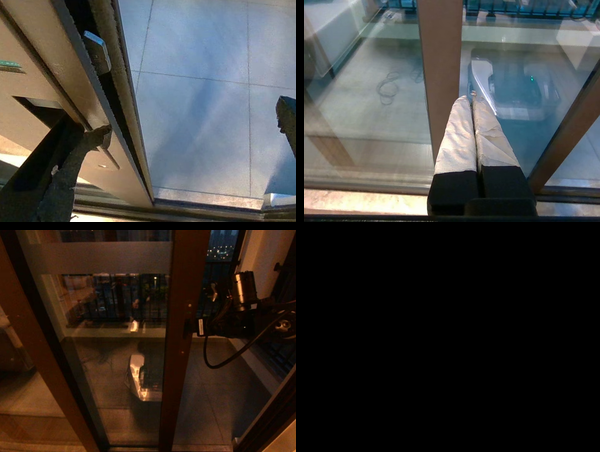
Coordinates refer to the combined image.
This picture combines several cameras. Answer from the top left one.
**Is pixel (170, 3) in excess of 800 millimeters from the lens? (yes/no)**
yes

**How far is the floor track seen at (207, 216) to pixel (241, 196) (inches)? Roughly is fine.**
approximately 8 inches

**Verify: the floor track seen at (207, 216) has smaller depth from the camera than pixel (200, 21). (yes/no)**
yes

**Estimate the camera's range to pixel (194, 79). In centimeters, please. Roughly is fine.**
approximately 139 centimeters

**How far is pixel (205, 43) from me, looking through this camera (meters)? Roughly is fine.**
approximately 1.46 meters

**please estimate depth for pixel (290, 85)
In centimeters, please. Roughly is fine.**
approximately 134 centimeters

